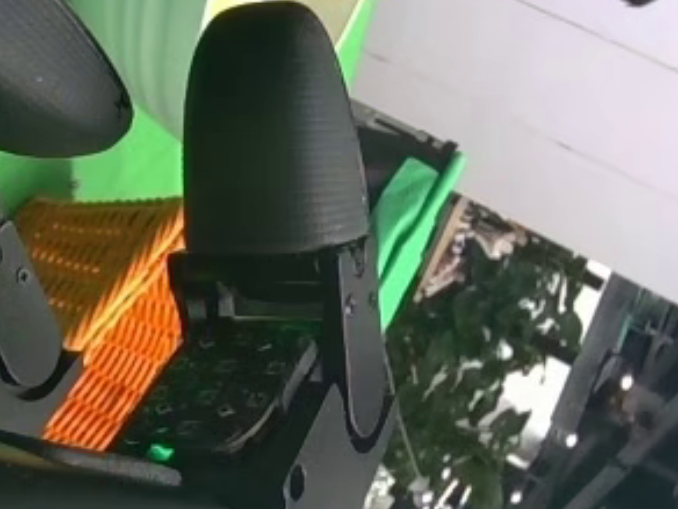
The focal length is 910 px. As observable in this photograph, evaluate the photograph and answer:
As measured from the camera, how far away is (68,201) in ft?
1.509

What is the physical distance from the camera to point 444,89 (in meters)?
2.826

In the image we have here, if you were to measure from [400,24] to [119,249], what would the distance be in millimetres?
2479

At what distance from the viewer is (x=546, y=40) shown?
257.6cm

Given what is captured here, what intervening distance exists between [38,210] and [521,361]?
438.1cm

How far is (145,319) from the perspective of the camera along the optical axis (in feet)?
1.772

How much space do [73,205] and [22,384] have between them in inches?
11.96

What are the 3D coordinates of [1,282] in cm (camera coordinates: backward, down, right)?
(-12.3, 0.4, -4.8)

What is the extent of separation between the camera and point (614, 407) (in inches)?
223.50

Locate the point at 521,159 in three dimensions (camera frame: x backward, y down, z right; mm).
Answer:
(-2866, -291, 558)

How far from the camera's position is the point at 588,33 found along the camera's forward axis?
2512 millimetres

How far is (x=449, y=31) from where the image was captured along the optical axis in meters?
2.686

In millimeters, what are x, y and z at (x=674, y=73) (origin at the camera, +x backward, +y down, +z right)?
(-2475, -474, 878)

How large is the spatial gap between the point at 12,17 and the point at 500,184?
293.9 centimetres

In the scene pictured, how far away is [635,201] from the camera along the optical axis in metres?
2.776

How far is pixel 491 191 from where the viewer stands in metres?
3.001
